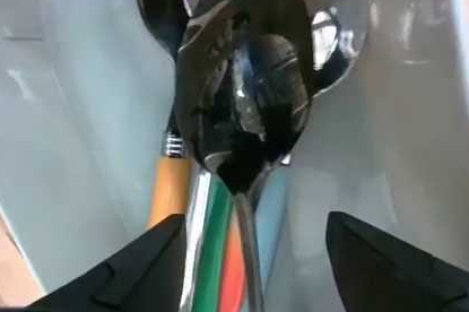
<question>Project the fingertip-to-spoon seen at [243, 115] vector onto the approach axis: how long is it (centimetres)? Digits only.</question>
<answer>0.5</answer>
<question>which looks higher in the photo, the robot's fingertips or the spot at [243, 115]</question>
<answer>the spot at [243, 115]</answer>
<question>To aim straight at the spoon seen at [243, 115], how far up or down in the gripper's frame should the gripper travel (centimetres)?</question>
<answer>3.4 up</answer>
